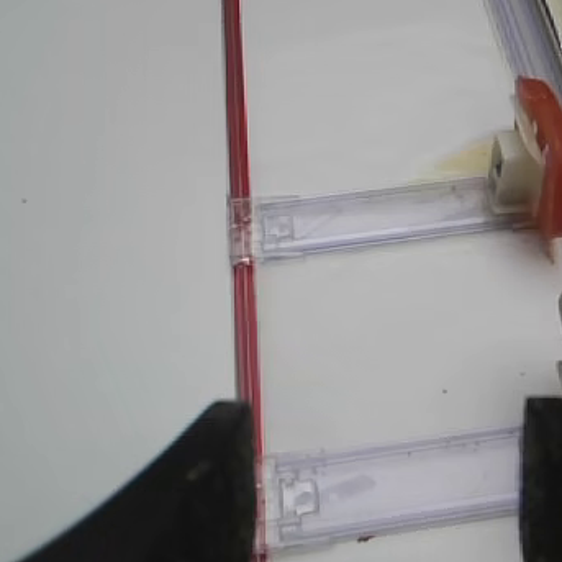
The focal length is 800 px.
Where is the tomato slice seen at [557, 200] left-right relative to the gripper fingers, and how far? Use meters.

right 0.080 meters

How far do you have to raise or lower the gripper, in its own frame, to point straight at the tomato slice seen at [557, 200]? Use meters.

down 0.033 meters

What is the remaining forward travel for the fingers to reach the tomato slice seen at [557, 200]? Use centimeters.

~24.4 centimeters

